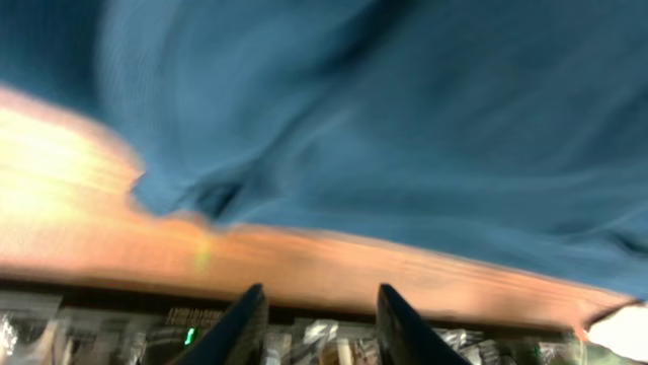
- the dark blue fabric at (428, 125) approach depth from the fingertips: 9.5 centimetres
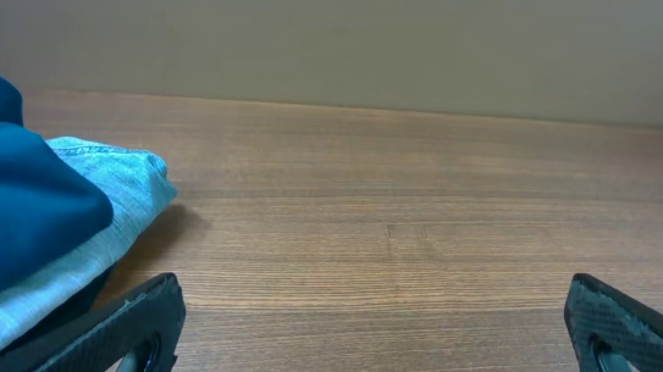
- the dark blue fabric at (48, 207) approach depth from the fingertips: 11.7 centimetres
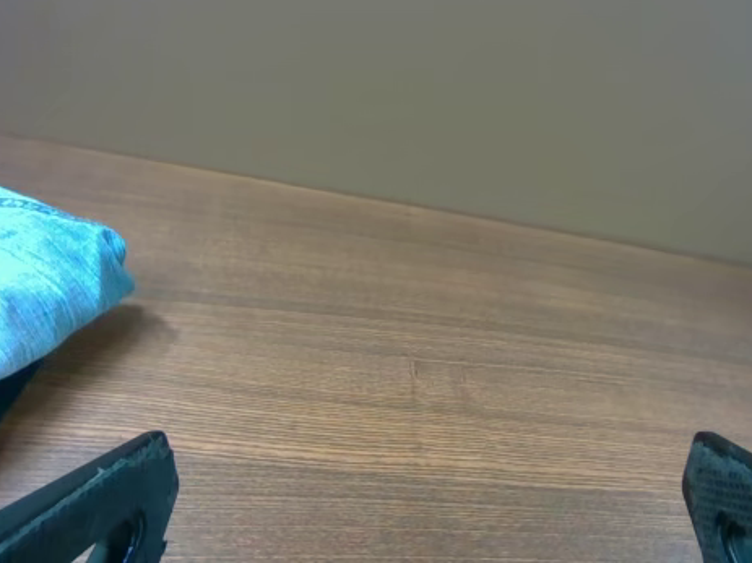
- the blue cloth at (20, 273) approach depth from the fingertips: 17.0 centimetres
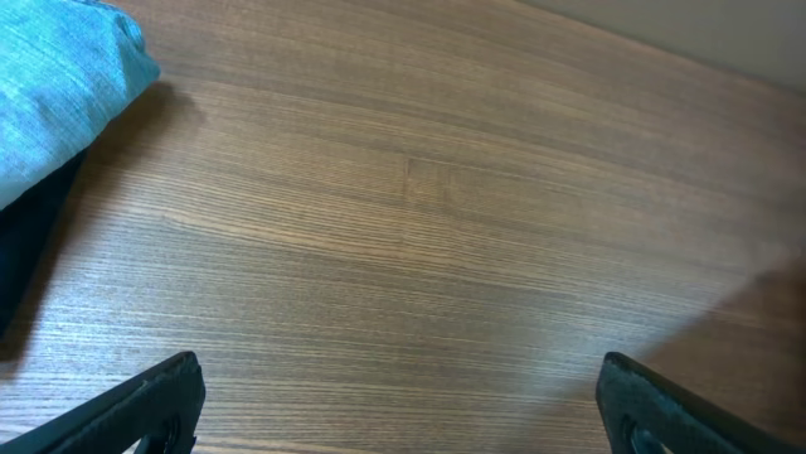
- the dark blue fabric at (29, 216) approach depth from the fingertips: 13.6 centimetres
